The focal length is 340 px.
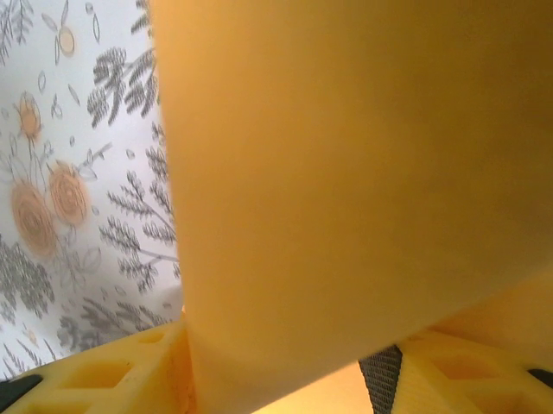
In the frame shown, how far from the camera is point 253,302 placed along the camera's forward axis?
0.090 metres

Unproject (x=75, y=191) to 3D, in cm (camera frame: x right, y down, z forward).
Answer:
(-8.9, -0.7, 14.6)

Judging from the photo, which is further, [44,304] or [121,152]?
[44,304]

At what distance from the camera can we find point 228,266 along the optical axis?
0.292 ft

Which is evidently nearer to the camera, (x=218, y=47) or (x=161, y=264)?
(x=218, y=47)

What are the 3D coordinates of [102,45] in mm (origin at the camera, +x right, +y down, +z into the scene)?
(-61, -56, 115)

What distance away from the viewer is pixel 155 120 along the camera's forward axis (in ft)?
0.365

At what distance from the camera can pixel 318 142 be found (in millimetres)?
73

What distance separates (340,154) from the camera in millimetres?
72

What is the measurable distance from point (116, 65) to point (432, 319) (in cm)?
12.4

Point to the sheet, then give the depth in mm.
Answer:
(346, 172), 72 mm

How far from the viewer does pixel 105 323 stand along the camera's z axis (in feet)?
0.536

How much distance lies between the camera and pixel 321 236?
78 mm

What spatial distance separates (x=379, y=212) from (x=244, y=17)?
52mm

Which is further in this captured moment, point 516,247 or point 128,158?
point 128,158

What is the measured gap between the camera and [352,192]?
7.3cm

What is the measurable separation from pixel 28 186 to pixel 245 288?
0.473ft

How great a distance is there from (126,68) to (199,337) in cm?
8.9
